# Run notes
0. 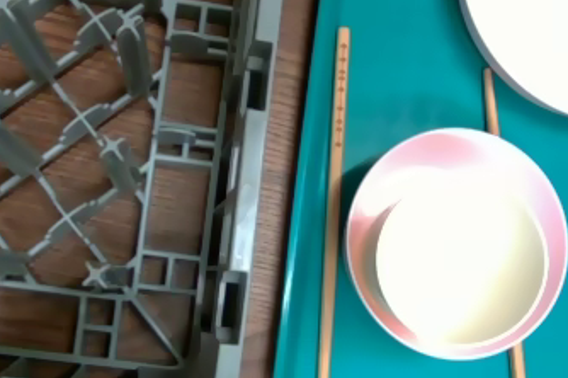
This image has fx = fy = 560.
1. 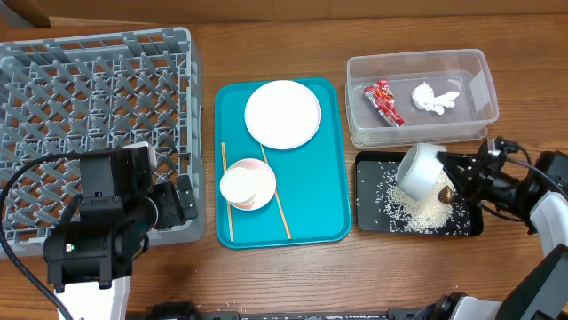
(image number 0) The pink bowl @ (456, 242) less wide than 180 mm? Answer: yes
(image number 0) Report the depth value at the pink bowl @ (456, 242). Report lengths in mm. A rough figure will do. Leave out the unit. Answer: 287
